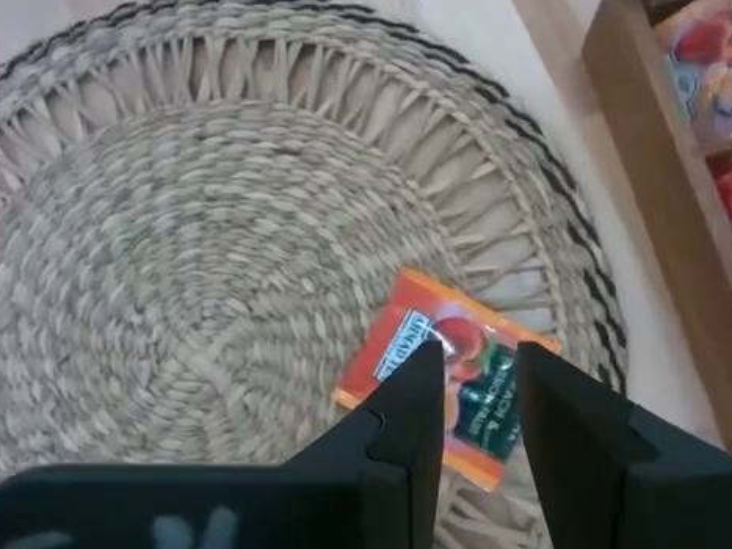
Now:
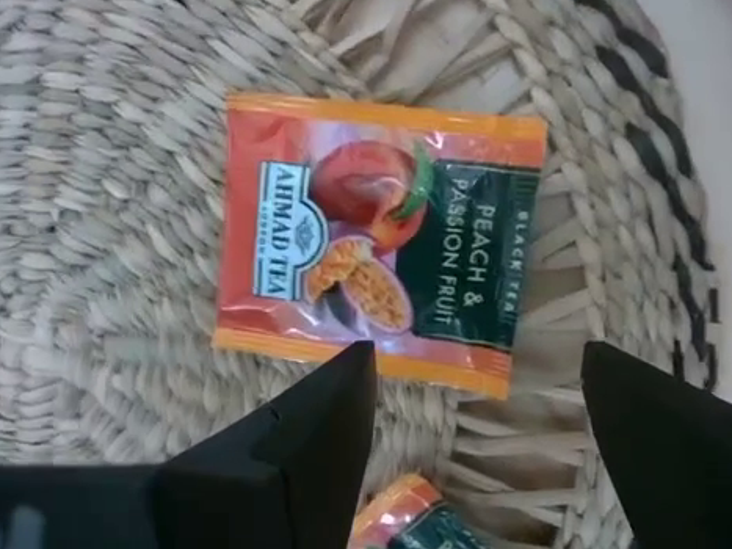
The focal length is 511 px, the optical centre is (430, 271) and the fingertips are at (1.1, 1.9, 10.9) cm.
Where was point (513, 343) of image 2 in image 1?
[506, 460]
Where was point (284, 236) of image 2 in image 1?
[404, 350]
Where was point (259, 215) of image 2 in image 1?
[395, 334]
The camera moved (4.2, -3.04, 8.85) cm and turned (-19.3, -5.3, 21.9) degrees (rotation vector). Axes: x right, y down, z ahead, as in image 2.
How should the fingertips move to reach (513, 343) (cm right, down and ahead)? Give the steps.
In image 1: (506, 460)
Lens distortion: small
Without the rotation = (506, 460) rotated by (19.3, 5.3, -21.9) degrees = (581, 237)
Shift in y = 237 - 343 = -106 px
Pixels from centre = 237 - 271 = -34 px
Depth = (focal length · move down - pixels from centre · move ahead) / shift = (511 · (-3.04) - (-34) · 8.85) / (-106) = (-1553.44 - (-300.9)) / (-106) = -1252.54 / (-106) = 11.8 cm
Right of the camera = (x - centre x) · depth / focal length = (513 - 430) · 11.8 / 511 = 1.9 cm
Down from the camera = (y - centre y) · depth / focal length = (343 - 271) · 11.8 / 511 = 1.7 cm
Offset = (right, down, depth) - fingertips = (1.9, 1.7, 11.8) - (1.1, 1.9, 10.9) = (0.8, -0.2, 0.9) cm
Would closing now pinch that exact spot? maybe
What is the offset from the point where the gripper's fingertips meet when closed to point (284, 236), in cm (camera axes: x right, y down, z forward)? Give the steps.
In image 1: (404, 350)
Lens distortion: small
Without the rotation = (404, 350) rotated by (19.3, 5.3, -21.9) degrees = (449, 175)
Shift in x = 449 - 284 = 165 px
Pixels from centre = 449 - 430 = 19 px
Depth = (focal length · move right - pixels from centre · move ahead) / shift = (511 · 4.2 - 19 · 8.85) / 165 = (2146.2 - 168.15) / 165 = 1978.05 / 165 = 12.0 cm
Right of the camera = (x - centre x) · depth / focal length = (284 - 430) · 12.0 / 511 = -3.4 cm
Down from the camera = (y - centre y) · depth / focal length = (236 - 271) · 12.0 / 511 = -0.8 cm
Offset = (right, down, depth) - fingertips = (-3.4, -0.8, 12.0) - (1.1, 1.9, 10.9) = (-4.5, -2.7, 1.1) cm
Would closing now pinch that exact spot? no
